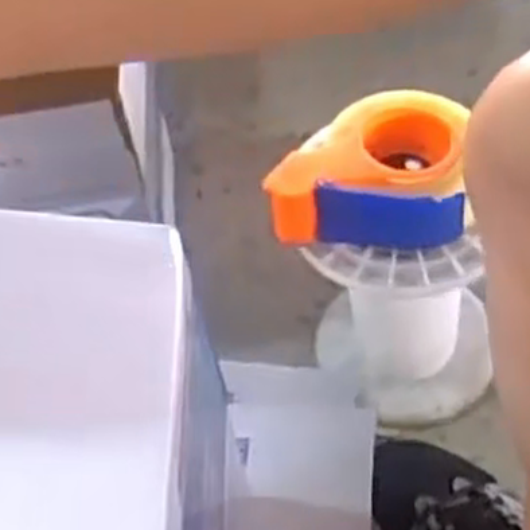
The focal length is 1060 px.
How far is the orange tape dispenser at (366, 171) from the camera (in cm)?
83.1
